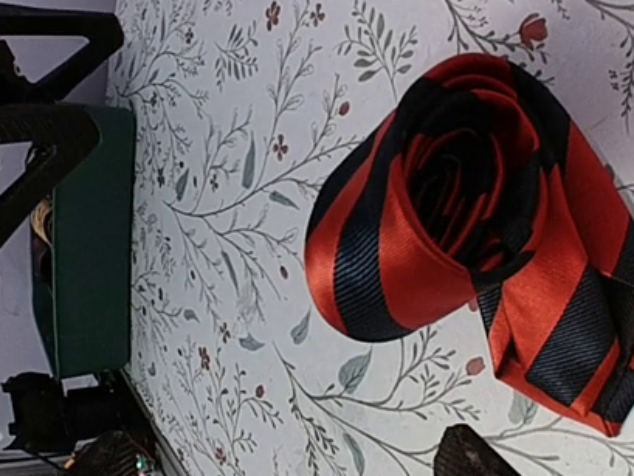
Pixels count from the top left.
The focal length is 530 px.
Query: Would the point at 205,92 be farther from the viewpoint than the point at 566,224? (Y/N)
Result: Y
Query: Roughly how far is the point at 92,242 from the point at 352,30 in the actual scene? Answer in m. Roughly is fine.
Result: ~0.37 m
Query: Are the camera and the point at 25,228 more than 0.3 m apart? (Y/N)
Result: Y
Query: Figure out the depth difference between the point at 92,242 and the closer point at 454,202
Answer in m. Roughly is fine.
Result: ~0.34 m
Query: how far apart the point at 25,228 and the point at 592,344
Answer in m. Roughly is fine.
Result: ~0.70 m
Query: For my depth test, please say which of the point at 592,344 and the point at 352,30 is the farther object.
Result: the point at 352,30
